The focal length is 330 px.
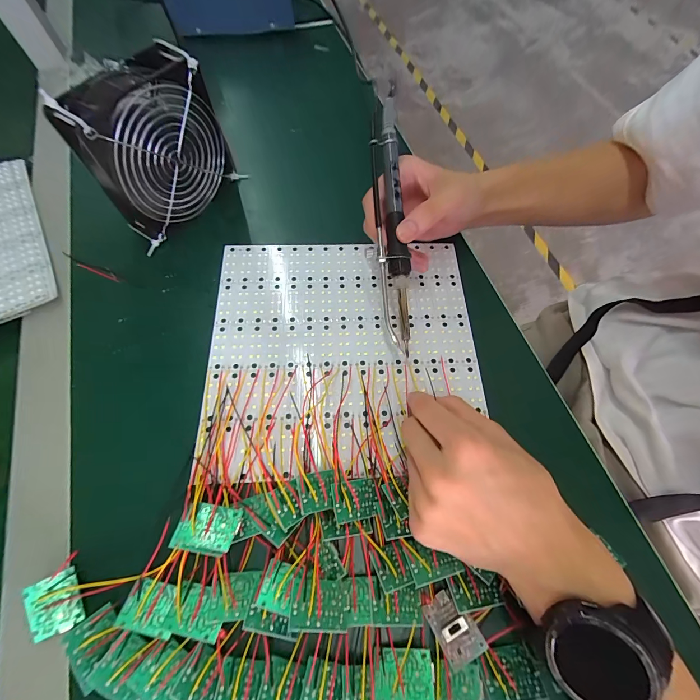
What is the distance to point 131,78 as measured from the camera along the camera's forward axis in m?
0.252

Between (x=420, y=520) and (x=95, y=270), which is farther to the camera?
(x=95, y=270)

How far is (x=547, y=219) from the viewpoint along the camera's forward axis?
361 millimetres

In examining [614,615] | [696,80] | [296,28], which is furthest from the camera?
[296,28]

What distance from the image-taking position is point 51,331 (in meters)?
0.292

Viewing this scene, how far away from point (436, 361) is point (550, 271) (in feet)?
4.137

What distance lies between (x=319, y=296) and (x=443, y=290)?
0.405 ft

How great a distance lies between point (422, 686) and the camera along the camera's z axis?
19.1cm

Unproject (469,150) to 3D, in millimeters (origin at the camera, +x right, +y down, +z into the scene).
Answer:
(592, -986, 1621)

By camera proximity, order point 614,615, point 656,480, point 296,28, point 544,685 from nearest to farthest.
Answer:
point 614,615 → point 544,685 → point 656,480 → point 296,28

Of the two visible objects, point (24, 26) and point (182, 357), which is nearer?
point (182, 357)

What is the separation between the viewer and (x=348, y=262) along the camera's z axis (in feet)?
1.103

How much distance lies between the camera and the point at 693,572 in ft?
1.065

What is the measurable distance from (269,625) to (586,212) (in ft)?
1.554

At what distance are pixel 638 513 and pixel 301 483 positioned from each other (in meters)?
0.348

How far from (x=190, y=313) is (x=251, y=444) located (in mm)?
143

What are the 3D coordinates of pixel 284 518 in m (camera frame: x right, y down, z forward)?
(-0.043, 0.110, 0.215)

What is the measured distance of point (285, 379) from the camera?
0.284 m

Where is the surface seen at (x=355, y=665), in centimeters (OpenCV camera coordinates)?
(0.3, 19.3, 20.0)

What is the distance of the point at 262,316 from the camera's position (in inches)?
12.13

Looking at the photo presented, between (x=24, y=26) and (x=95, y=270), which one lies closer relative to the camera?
(x=95, y=270)

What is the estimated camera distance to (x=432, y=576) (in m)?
0.214

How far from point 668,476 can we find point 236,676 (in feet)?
1.389
